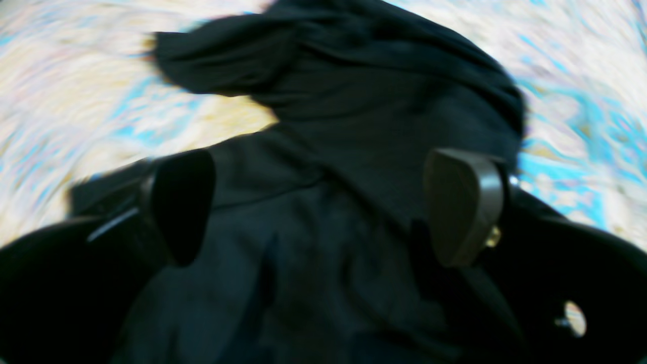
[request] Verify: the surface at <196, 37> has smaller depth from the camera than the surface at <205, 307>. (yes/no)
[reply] No
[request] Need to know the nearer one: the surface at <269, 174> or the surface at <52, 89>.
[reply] The surface at <269, 174>
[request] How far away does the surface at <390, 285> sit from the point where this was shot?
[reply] About 190 millimetres
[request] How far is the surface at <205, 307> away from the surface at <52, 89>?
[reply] About 321 millimetres
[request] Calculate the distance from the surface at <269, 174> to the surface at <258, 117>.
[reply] About 69 millimetres
